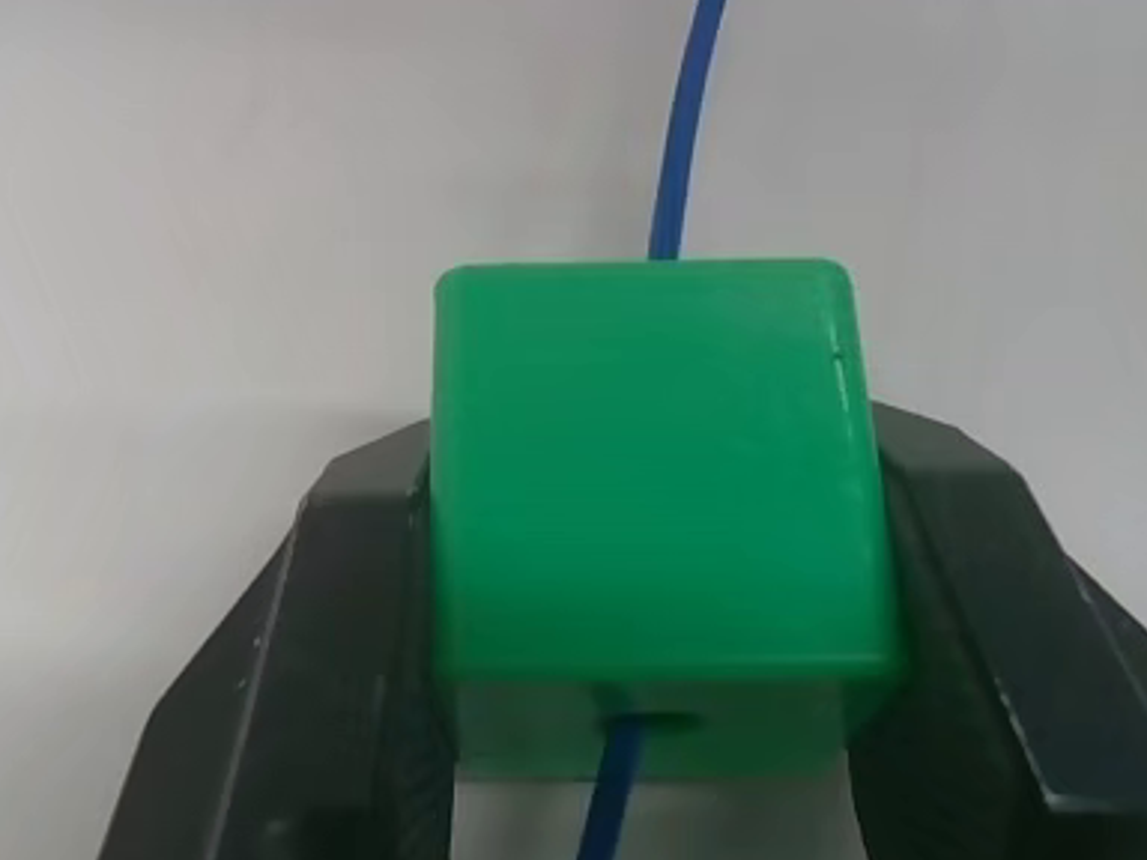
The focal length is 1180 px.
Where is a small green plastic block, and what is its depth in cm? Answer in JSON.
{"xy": [661, 547], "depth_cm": 7.1}
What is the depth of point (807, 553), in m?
0.070
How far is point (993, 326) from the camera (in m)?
0.107
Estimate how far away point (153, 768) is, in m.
0.062
